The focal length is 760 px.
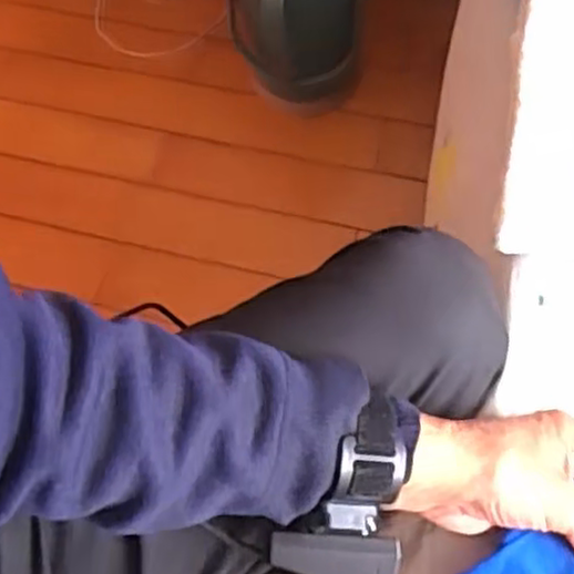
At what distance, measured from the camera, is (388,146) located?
1.051 metres

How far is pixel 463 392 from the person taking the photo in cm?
44.9

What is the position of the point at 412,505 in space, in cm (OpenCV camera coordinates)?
(6.8, 11.5, 43.3)

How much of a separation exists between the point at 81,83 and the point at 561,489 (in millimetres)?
918

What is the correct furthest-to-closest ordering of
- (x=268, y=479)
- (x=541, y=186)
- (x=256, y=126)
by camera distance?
1. (x=256, y=126)
2. (x=541, y=186)
3. (x=268, y=479)

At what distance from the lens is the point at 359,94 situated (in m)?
1.066

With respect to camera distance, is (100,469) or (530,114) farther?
(530,114)

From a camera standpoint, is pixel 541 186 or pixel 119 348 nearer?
pixel 119 348

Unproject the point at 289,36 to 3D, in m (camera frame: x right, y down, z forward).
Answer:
(0.003, -0.312, 0.911)

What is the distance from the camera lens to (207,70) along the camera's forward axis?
109.7cm

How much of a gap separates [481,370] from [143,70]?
0.834 metres

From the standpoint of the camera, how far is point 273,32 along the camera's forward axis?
3.026 feet

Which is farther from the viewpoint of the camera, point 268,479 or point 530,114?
point 530,114

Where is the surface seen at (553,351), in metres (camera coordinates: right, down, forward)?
(0.177, 0.041, 0.514)

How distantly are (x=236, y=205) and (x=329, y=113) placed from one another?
0.633ft

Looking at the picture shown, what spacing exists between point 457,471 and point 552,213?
18.5 cm

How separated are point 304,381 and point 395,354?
0.069m

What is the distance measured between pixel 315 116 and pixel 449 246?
0.645 metres

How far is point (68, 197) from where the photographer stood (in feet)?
3.442

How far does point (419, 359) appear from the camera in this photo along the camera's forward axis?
44.3 cm

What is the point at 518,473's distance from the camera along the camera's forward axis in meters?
0.416

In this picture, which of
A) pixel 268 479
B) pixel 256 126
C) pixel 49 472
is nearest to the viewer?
pixel 49 472

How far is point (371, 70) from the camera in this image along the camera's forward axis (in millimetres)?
1070
